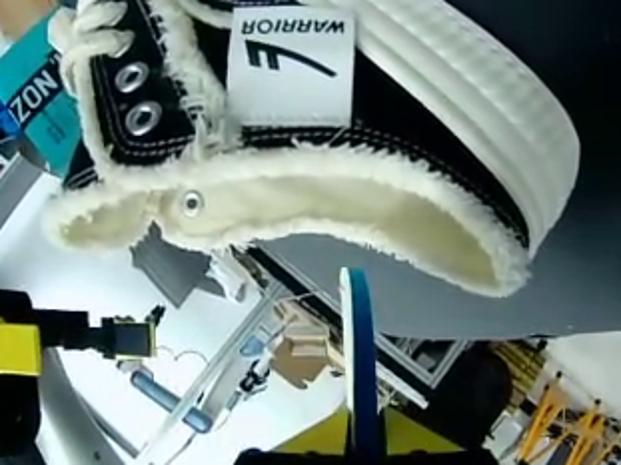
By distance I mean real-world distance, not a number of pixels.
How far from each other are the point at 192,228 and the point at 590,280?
18.1 cm

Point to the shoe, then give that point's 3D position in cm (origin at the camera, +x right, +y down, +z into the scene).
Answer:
(332, 100), at (0.6, -3.8, 11.6)

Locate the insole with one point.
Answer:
(362,402)

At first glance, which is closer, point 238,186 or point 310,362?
point 238,186

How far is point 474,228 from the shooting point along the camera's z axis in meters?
0.116

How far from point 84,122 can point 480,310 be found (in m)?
0.273

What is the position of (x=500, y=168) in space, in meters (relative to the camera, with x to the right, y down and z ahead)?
(0.055, -0.019, 0.113)

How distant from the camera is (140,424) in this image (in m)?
3.113

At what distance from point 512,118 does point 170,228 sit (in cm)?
14.4

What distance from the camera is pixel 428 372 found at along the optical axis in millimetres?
1358

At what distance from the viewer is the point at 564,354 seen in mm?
2105

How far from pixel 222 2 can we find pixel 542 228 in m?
0.131

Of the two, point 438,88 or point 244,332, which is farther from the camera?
point 244,332

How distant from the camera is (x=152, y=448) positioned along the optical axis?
4.655 feet

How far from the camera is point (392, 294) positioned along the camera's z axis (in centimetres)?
42.5

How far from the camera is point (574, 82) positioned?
3.90 inches

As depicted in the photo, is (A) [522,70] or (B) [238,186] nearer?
(A) [522,70]

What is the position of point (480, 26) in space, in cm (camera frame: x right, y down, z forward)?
(5.0, -6.4, 11.0)

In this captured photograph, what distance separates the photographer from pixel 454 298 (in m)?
0.301
